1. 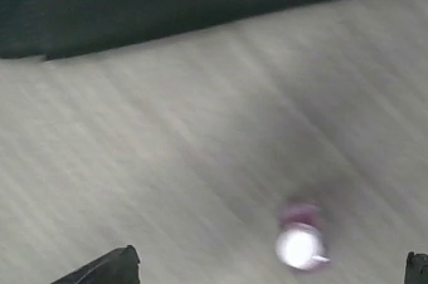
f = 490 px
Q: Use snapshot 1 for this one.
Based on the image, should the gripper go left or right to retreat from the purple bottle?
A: left
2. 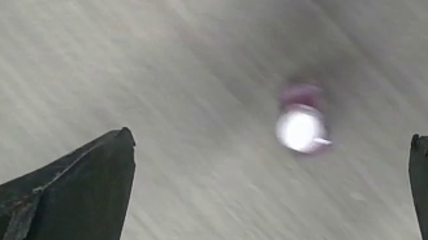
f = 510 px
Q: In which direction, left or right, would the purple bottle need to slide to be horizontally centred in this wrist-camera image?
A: left
